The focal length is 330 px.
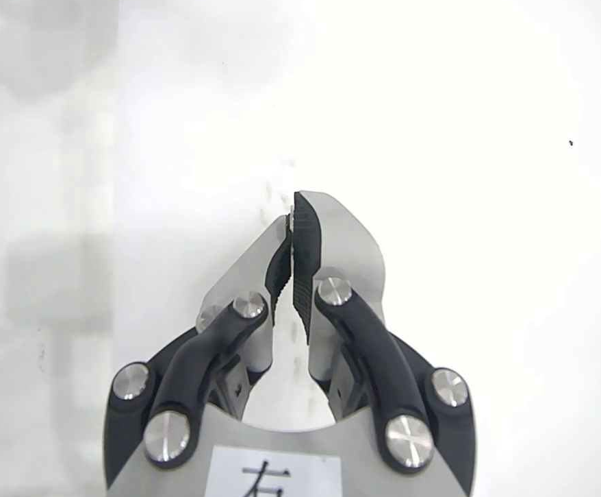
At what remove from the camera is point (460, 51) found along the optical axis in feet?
0.673

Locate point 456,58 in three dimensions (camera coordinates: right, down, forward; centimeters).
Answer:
(10.4, -12.4, 20.4)

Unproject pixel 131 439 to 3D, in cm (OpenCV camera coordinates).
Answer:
(-3.4, 3.8, 6.5)

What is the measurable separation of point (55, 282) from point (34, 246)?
0.71 inches

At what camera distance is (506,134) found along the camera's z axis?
218 millimetres

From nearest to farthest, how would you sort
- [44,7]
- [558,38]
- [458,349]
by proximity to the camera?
1. [44,7]
2. [458,349]
3. [558,38]

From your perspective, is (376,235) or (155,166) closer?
(155,166)

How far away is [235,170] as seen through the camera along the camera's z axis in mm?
156

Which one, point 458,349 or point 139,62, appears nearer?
point 139,62

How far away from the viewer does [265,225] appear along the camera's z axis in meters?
0.161

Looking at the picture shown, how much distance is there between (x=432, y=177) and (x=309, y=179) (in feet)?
0.258

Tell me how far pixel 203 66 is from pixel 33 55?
0.079 m

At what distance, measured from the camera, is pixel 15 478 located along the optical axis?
129 mm

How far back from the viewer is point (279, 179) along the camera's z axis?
164mm

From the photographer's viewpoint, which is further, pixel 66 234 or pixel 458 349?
pixel 458 349

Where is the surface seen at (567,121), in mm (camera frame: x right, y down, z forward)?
(204, -96, 241)

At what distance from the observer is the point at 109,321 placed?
5.51 inches

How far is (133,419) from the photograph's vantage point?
6.6 cm

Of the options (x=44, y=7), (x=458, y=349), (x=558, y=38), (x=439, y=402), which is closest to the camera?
(x=439, y=402)

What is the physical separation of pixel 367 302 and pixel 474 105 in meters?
0.193

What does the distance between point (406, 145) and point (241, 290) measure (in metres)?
0.151

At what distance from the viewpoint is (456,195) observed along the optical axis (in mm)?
202

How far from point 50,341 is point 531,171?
299 mm
